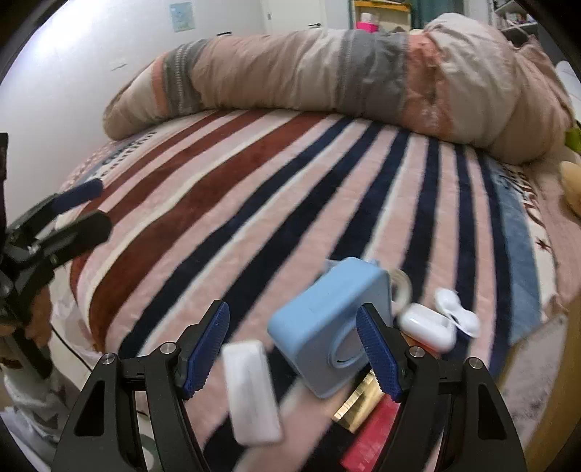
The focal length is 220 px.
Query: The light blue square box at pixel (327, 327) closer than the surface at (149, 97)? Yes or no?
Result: Yes
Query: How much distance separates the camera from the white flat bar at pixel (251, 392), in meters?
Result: I'd estimate 0.135 meters.
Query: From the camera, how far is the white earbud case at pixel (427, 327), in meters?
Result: That's 0.151 meters.
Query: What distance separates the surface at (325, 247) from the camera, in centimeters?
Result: About 23.0 centimeters.
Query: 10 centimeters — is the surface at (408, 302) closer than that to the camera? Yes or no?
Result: No
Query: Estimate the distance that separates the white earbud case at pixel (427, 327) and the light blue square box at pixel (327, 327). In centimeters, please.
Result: My estimate is 10.5 centimeters.
